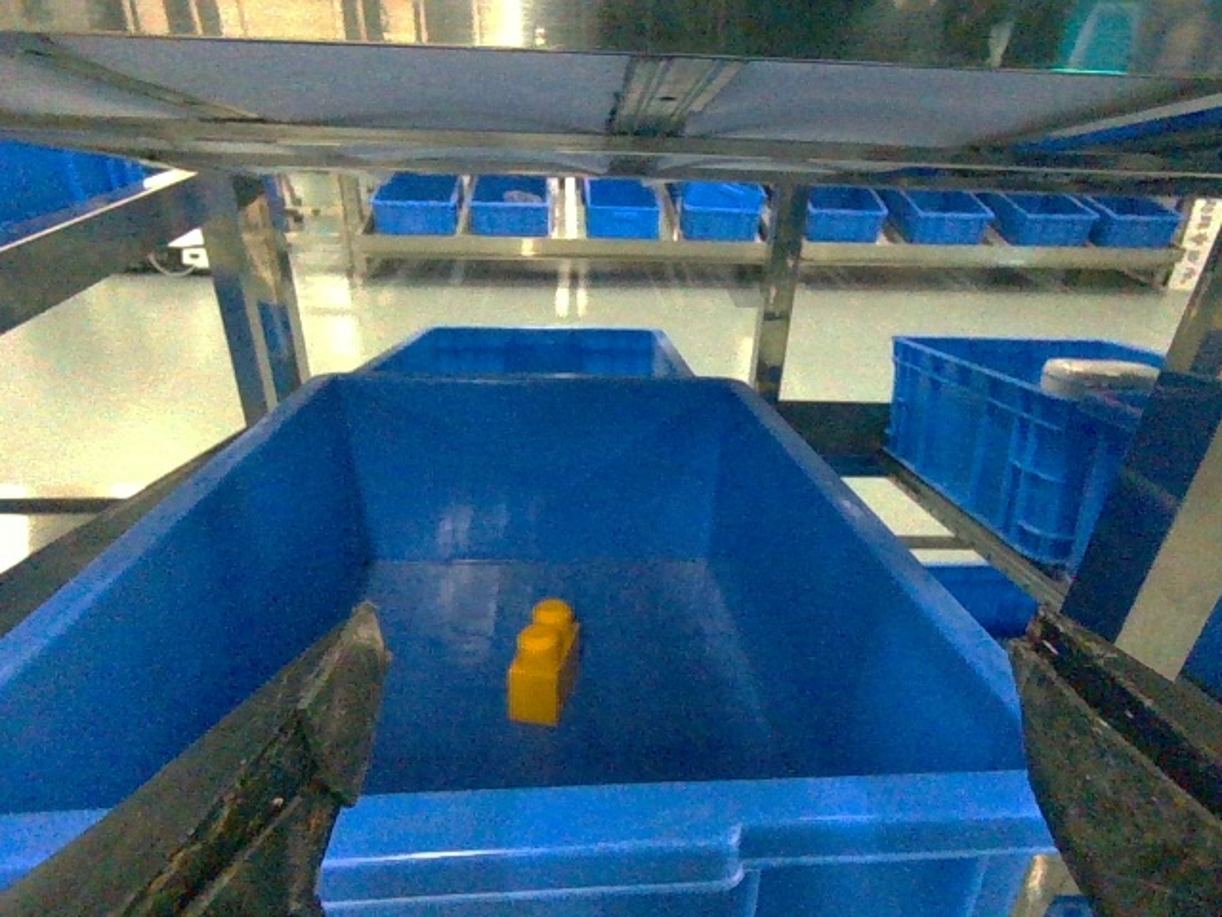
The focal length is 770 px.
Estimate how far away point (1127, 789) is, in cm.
8.1
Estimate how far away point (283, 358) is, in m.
0.999
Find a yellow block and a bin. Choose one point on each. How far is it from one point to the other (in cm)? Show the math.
Yellow block: at (548, 640), depth ≈ 47.8 cm
Bin: at (787, 740), depth ≈ 46.9 cm
Gap in the image plane ≈ 15.8 cm
Depth gap = 47.8 - 46.9 = 0.9 cm
Total distance = sqrt(gap in the image plane^2 + depth gap^2) = sqrt(15.8^2 + 0.9^2) = 15.8 cm
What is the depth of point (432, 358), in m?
1.022
